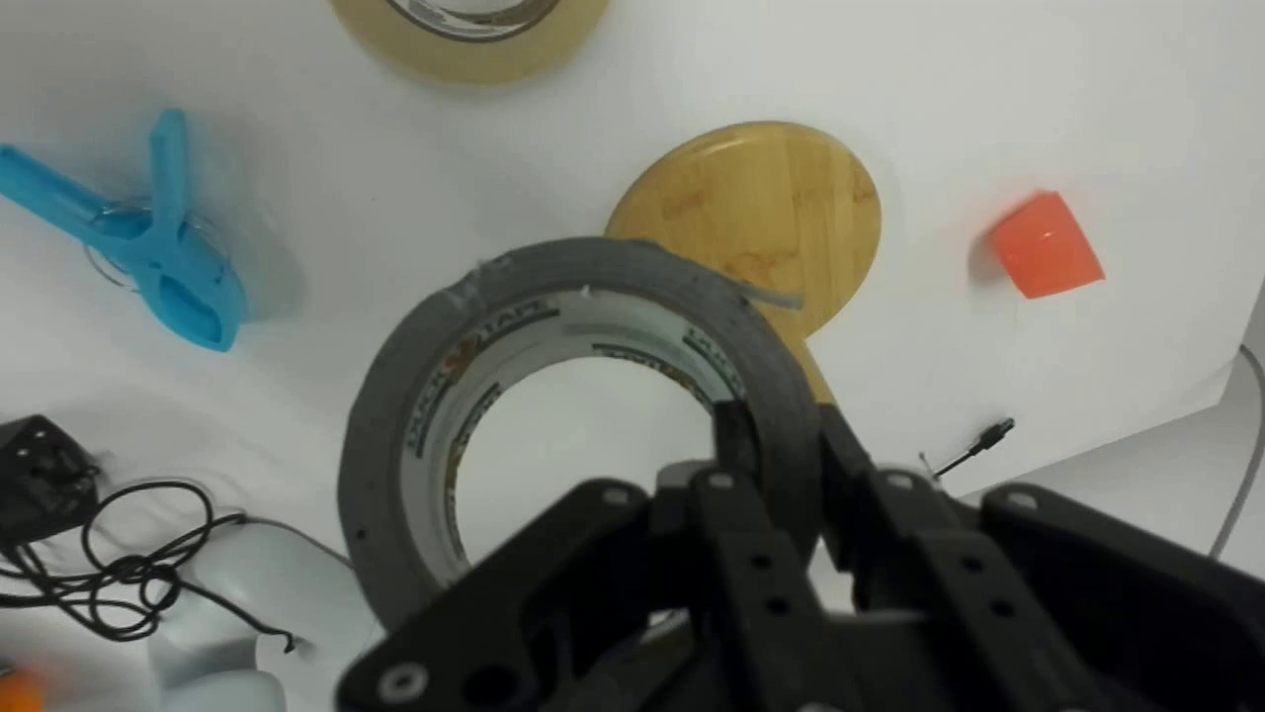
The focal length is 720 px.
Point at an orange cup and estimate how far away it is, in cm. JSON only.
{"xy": [1043, 248], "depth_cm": 42.2}
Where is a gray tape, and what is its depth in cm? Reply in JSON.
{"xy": [573, 298], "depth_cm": 16.4}
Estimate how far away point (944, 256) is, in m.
0.464
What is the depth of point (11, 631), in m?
0.542
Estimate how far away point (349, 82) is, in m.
0.316
